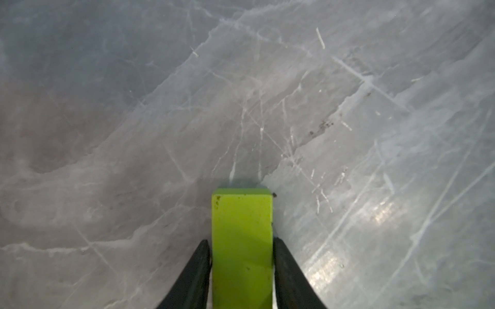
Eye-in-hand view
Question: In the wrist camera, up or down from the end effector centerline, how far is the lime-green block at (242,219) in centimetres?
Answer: 2.1 centimeters up

